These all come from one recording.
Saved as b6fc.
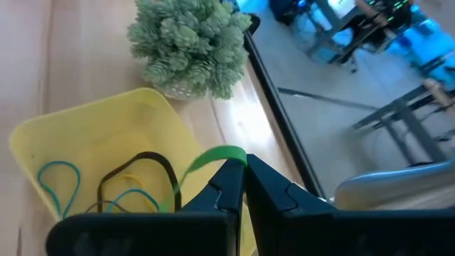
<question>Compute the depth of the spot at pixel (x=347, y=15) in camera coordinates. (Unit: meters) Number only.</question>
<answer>2.84</answer>
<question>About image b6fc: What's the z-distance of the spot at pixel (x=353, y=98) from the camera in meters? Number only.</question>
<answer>3.21</answer>
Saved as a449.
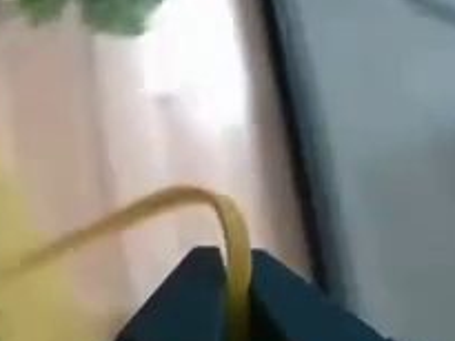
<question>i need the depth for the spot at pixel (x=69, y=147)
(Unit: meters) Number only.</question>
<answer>0.33</answer>
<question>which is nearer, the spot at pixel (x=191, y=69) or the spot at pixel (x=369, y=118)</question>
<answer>spot at pixel (x=191, y=69)</answer>
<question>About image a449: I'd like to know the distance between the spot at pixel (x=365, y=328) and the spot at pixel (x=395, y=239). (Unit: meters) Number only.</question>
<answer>2.09</answer>
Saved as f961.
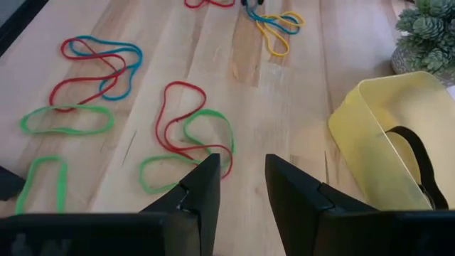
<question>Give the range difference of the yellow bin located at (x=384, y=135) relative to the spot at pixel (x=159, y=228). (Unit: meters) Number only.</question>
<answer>0.18</answer>
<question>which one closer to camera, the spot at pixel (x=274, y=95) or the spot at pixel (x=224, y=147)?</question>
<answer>spot at pixel (x=224, y=147)</answer>
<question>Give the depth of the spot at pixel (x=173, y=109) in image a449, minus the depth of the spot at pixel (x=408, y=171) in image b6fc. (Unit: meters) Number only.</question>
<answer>0.20</answer>
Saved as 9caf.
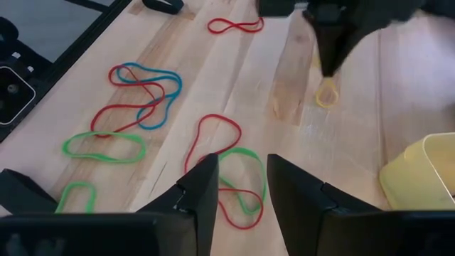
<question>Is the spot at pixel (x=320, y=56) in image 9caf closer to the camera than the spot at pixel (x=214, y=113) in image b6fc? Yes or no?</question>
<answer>yes</answer>
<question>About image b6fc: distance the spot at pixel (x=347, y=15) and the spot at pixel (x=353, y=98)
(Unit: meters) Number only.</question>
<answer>1.08</answer>
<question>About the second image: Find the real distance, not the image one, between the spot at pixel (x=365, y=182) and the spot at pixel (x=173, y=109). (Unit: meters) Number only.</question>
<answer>1.75</answer>
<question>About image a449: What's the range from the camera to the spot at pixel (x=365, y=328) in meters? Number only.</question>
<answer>0.08</answer>
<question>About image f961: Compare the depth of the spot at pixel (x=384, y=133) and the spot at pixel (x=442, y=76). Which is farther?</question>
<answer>spot at pixel (x=442, y=76)</answer>
